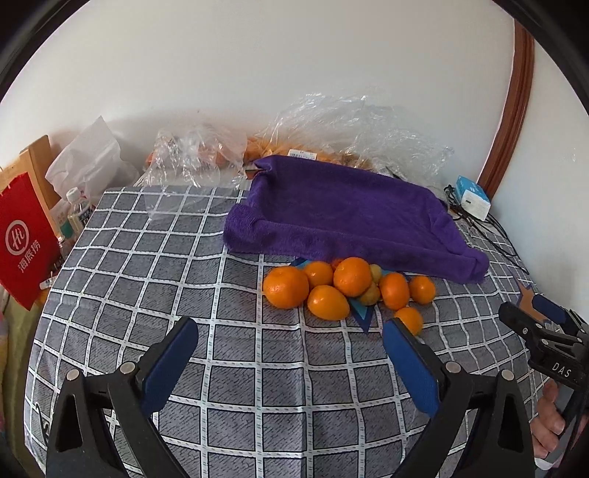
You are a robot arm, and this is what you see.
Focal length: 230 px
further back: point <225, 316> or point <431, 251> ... point <431, 251>
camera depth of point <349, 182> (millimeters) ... 394
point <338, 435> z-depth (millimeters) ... 133
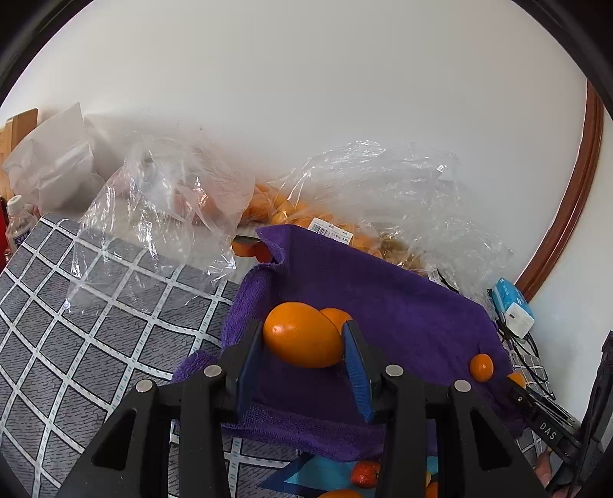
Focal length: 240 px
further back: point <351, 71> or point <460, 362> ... point <351, 71>
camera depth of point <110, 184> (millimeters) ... 173
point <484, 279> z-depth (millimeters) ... 368
